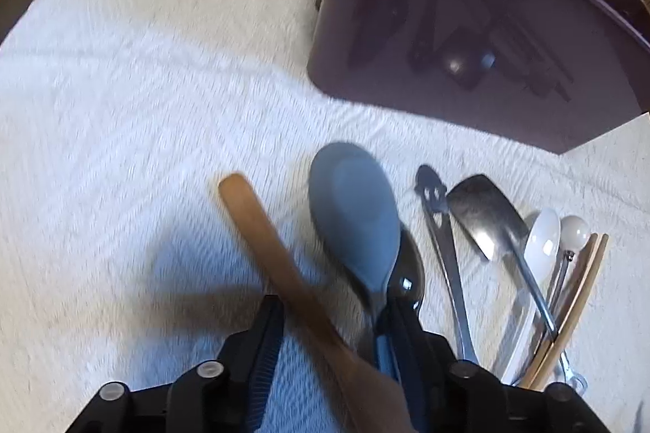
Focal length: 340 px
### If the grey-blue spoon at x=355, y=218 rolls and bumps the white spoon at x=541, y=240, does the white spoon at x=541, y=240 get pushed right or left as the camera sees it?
right

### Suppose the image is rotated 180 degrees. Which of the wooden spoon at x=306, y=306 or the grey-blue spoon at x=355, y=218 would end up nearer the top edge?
the wooden spoon

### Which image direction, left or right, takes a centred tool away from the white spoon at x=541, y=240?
left

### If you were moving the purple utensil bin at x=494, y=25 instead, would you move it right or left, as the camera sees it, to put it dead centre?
left

